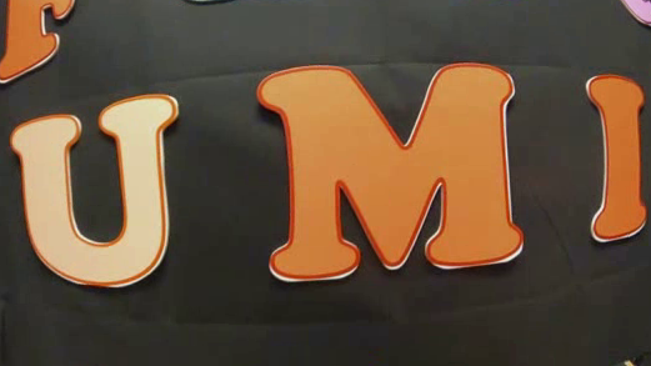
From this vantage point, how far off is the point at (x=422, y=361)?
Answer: Somewhere near 55.8 centimetres.
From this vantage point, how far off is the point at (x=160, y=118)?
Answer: Somewhere near 54.1 centimetres.
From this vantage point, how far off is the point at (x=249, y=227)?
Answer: Somewhere near 54.1 centimetres.
